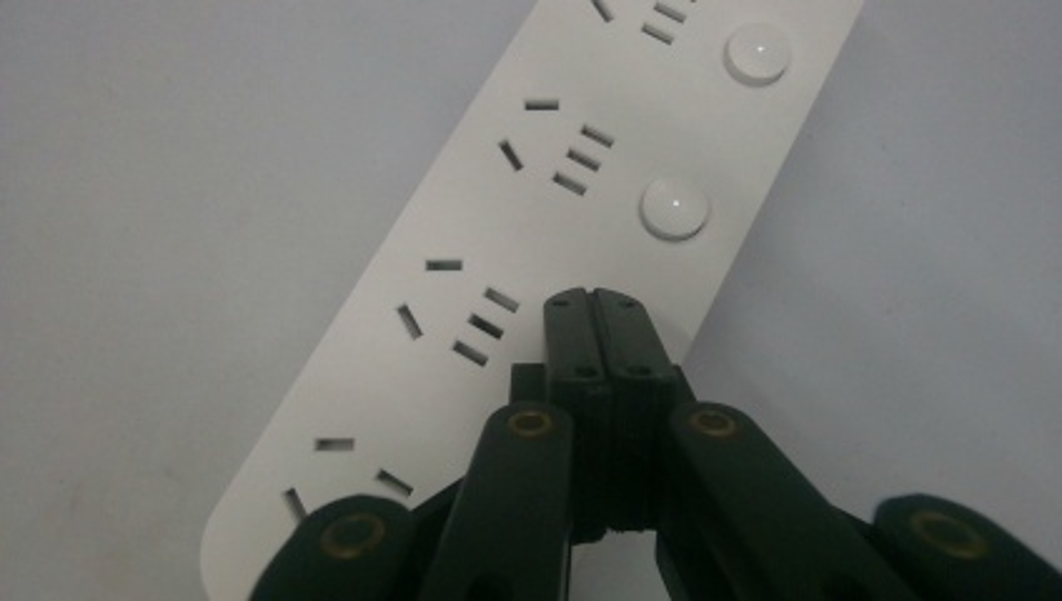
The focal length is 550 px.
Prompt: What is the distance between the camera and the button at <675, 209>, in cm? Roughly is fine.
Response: Approximately 12 cm.

